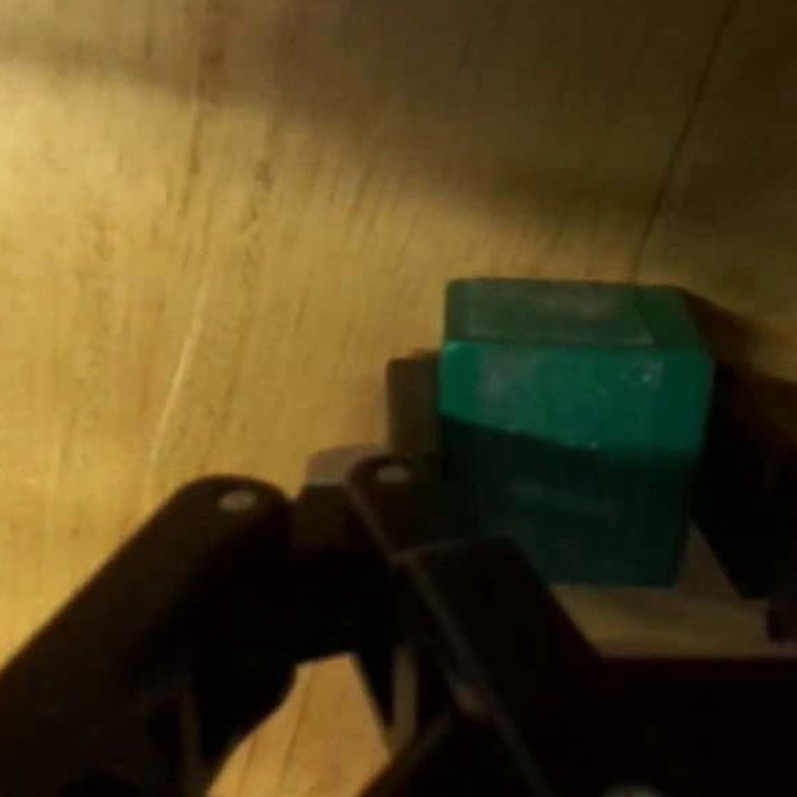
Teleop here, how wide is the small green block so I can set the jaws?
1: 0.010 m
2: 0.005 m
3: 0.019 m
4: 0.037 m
4
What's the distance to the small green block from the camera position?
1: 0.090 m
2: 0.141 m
2
